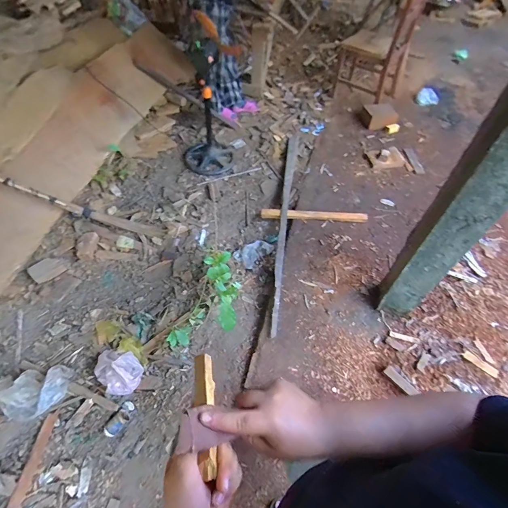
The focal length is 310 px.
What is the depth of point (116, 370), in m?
1.40
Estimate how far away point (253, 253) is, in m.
1.82
